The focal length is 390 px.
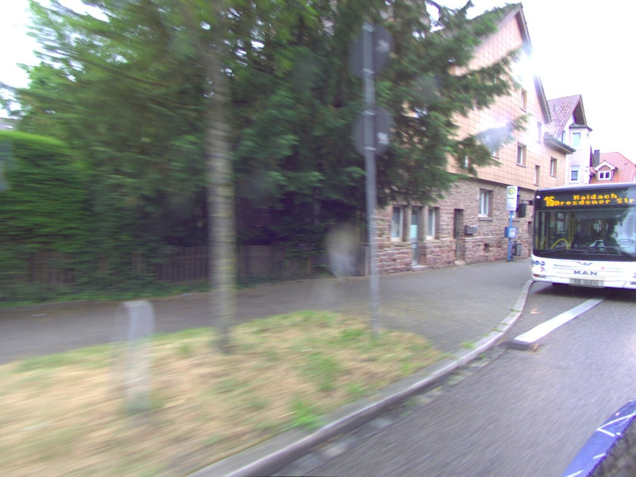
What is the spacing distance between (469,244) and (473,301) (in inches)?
350

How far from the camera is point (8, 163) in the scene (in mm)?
5193

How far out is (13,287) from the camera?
531cm

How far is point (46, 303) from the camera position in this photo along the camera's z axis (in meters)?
5.46

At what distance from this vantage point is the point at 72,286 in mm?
5908

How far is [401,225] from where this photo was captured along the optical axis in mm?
13471

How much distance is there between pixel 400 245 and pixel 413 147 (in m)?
5.95

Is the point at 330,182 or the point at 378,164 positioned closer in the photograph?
the point at 330,182

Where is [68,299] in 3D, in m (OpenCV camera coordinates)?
(-3.75, 0.89, 5.71)

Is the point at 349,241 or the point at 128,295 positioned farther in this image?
the point at 349,241

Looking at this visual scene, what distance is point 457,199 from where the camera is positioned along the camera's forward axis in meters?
15.9

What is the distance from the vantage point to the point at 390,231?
12.6 meters

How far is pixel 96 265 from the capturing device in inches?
252

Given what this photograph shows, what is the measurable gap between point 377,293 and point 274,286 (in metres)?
2.18

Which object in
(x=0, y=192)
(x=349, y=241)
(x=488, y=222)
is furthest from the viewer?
(x=488, y=222)

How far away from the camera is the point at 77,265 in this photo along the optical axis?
5.86m

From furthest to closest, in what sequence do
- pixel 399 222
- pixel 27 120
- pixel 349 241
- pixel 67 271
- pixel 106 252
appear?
pixel 399 222
pixel 349 241
pixel 27 120
pixel 106 252
pixel 67 271

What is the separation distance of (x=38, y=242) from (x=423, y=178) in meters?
6.92

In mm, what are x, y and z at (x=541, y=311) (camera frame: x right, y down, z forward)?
(4461, 1393, 8225)

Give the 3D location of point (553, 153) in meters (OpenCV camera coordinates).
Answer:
(14.26, -4.95, 24.84)

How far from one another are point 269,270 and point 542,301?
6.26 m

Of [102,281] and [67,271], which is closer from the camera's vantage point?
[67,271]

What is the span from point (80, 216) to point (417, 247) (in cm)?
1081
